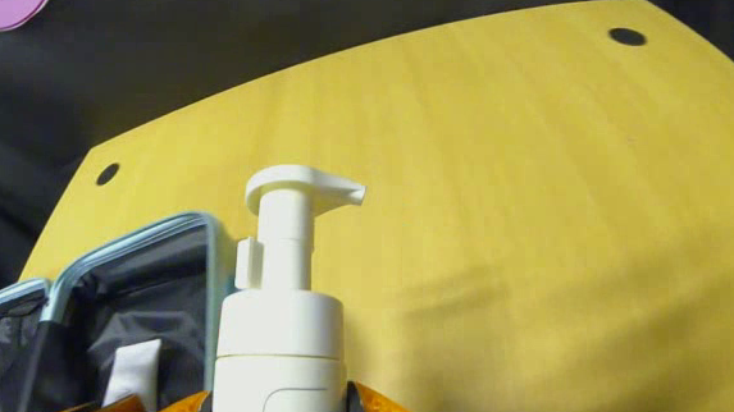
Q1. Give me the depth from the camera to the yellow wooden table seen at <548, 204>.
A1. around 0.361 m

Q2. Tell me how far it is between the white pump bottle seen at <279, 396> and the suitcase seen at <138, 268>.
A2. around 0.350 m

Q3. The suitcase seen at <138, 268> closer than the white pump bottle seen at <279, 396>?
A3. nope

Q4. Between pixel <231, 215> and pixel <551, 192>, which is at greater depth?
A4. pixel <231, 215>

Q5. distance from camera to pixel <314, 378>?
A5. around 0.114 m

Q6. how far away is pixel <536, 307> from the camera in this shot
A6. around 0.301 m

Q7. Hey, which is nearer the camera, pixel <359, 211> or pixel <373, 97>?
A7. pixel <359, 211>

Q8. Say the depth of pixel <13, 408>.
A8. around 0.256 m

